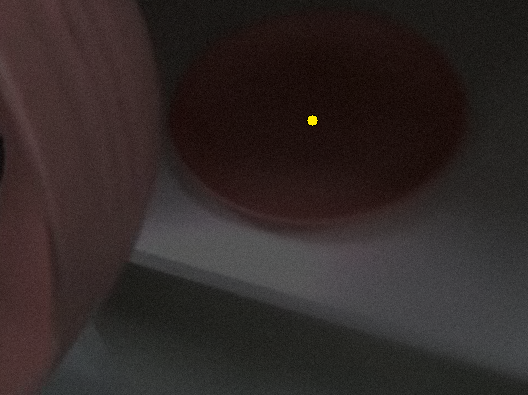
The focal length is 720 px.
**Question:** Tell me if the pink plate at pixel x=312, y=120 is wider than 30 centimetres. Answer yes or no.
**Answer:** no

